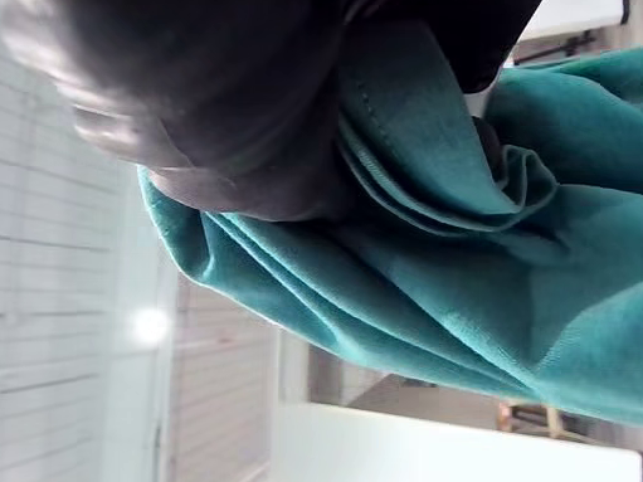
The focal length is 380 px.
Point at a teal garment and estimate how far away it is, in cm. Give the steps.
Location: (554, 280)
Opposite edges: (424, 379), (449, 69)
Span in the image = sqrt((449 - 424)^2 + (379 - 69)^2) = 311 px
Physical span: about 6.3 cm
Depth = focal length * physical span / span in the image = 380 * 6.3 / 311 = 7.7 cm
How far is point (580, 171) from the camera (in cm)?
8.8
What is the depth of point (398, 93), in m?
0.066
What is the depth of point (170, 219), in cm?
8.7
